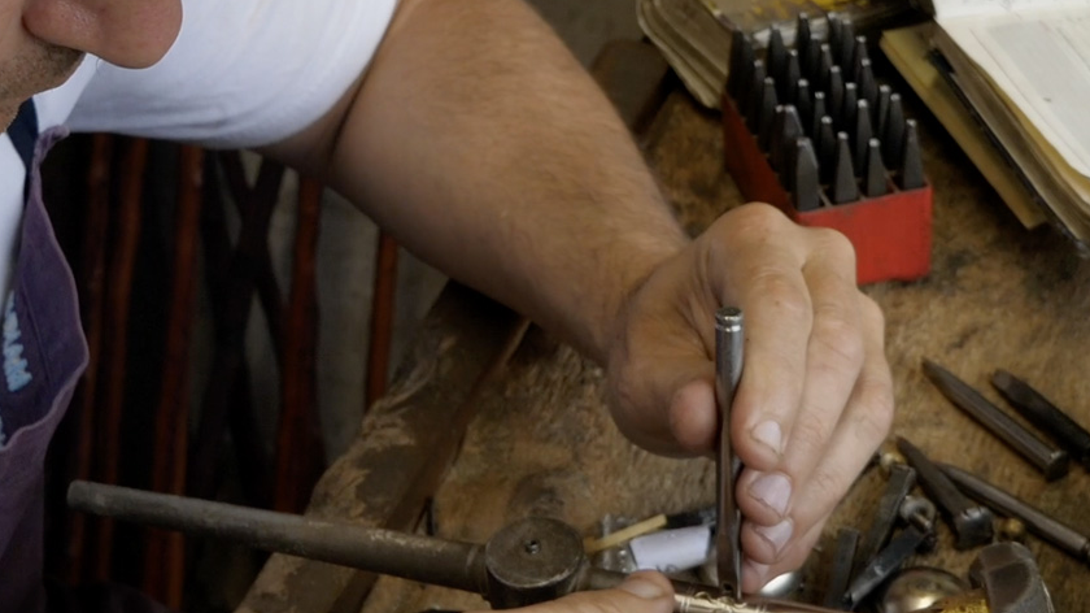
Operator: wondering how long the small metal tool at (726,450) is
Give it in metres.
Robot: 0.097
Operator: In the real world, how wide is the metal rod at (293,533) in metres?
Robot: 0.012
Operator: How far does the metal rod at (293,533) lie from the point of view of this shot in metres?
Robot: 0.819
